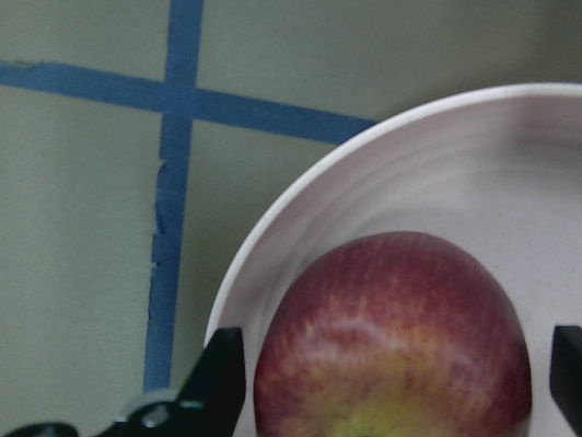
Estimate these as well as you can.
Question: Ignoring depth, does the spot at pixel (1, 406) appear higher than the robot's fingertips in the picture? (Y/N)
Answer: N

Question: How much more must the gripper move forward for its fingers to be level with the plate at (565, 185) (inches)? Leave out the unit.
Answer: 0.4

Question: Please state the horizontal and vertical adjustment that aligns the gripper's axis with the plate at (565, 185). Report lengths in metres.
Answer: right by 0.052, then up by 0.048

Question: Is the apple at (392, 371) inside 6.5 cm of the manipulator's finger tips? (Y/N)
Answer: Y

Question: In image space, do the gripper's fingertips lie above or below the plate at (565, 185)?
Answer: below

